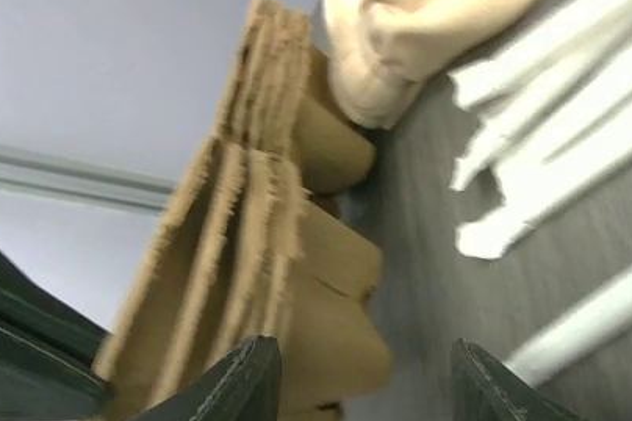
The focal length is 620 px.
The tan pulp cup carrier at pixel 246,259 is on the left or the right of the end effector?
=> left
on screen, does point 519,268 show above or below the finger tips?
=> above
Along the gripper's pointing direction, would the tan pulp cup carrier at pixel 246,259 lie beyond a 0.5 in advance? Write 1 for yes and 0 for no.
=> 1
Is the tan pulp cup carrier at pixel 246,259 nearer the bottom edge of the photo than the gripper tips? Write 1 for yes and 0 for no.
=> 0
